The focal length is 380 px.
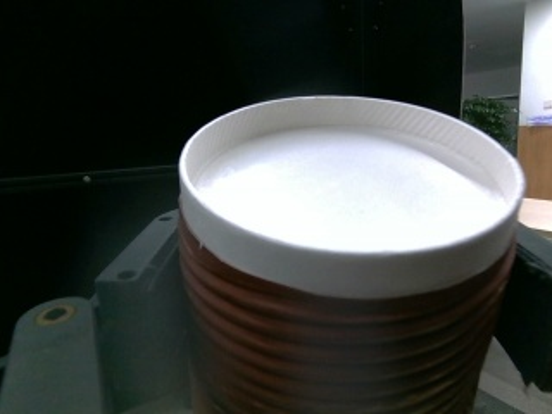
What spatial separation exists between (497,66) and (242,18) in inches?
166.62

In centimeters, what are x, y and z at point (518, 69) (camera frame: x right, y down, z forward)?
(289.3, -163.9, 429.2)

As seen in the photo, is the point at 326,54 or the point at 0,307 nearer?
the point at 0,307

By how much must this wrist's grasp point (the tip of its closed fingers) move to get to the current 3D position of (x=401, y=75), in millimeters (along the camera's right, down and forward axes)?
(439, -485, 1220)

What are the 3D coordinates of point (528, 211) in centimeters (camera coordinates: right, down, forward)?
(110.5, 1.9, 157.2)

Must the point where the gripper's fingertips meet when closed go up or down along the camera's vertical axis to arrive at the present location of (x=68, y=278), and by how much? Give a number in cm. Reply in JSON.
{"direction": "down", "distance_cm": 21.2}

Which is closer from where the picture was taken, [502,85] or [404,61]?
[404,61]

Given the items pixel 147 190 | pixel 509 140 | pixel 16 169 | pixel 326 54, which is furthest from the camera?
pixel 509 140

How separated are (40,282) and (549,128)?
4.433m

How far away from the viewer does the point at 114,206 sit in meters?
1.186

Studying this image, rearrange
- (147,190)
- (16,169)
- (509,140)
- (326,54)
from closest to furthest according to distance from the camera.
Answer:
(16,169)
(147,190)
(326,54)
(509,140)

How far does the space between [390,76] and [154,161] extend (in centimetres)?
89.0

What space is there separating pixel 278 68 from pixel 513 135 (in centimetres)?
391.3

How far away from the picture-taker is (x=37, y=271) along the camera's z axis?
3.714 ft

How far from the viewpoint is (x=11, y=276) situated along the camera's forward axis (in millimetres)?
1105

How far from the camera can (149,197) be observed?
122.6cm

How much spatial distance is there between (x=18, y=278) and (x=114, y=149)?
0.461 meters

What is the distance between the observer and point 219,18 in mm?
1206

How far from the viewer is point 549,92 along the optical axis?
12.766 ft

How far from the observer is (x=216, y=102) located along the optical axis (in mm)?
1268

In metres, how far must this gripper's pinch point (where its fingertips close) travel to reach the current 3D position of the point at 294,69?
1.349

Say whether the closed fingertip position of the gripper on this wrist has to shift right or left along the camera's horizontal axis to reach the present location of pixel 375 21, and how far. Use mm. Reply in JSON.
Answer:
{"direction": "right", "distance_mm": 360}

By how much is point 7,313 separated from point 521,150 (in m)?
4.504

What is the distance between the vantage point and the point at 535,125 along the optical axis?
3775 mm

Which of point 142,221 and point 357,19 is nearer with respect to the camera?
point 142,221

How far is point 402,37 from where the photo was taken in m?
1.313

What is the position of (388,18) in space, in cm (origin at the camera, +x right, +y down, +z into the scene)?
(41.3, -69.1, 134.2)
